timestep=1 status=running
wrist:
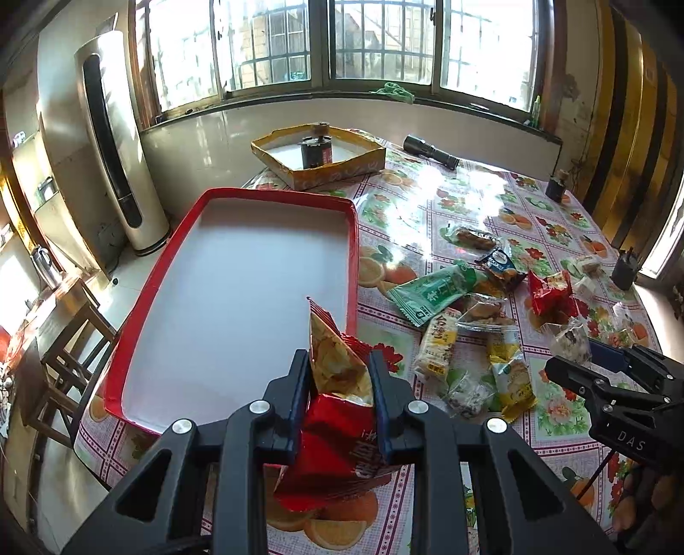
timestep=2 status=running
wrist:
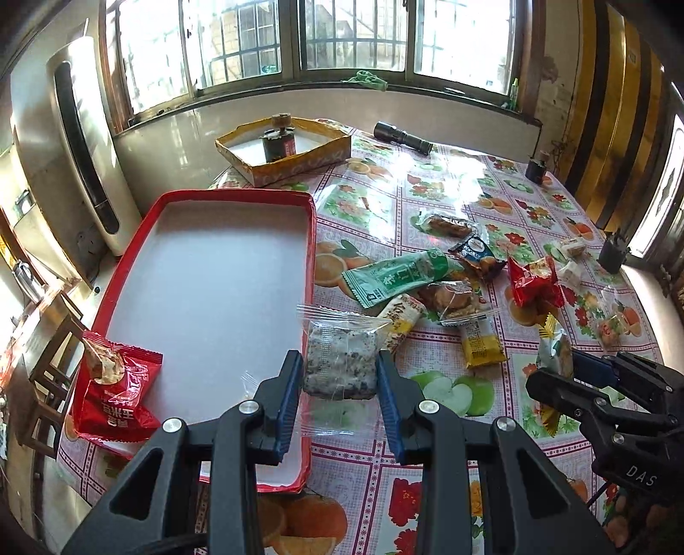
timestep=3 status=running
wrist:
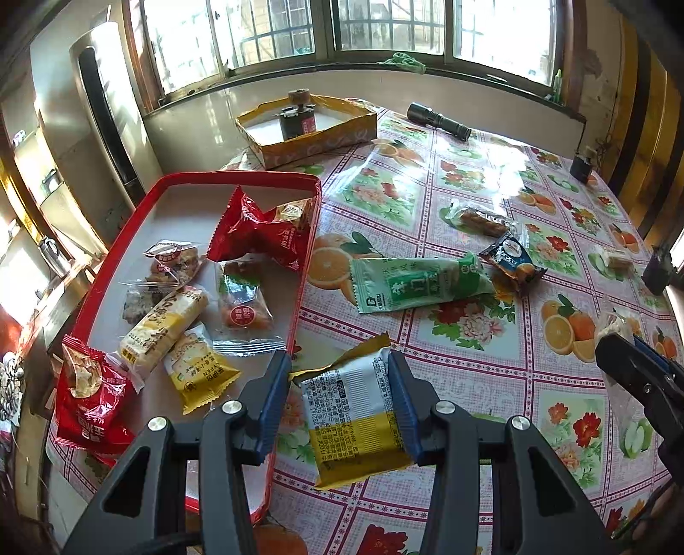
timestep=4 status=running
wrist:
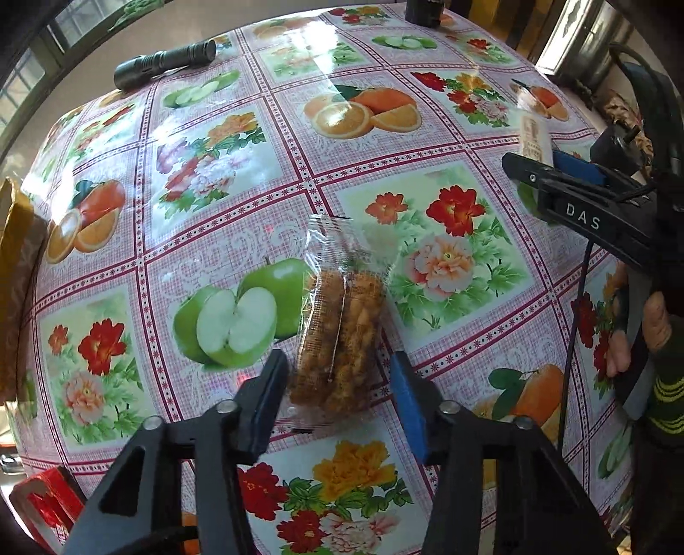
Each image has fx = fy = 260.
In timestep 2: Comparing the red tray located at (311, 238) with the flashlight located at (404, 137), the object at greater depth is the flashlight.
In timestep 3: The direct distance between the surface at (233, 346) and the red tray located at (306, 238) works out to 4.0 inches.
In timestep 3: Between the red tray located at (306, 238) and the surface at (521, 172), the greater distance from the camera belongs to the surface at (521, 172).
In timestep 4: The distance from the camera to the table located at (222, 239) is 5.4 inches.
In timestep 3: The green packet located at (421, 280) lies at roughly 8.5 inches from the camera.
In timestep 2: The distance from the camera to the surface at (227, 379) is 7.3 inches.
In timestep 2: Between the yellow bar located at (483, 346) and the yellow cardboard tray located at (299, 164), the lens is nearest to the yellow bar.
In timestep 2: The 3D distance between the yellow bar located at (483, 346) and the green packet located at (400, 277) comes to 4.3 inches.
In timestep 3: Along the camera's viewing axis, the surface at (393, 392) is 4.1 inches out.
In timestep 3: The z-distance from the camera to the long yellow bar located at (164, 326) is 6.0 inches.
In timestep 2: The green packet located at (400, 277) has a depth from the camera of 10.4 inches.
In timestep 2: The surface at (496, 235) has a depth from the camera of 13.8 inches.
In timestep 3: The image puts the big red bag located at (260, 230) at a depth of 7.2 inches.
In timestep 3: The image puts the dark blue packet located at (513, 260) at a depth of 8.9 inches.
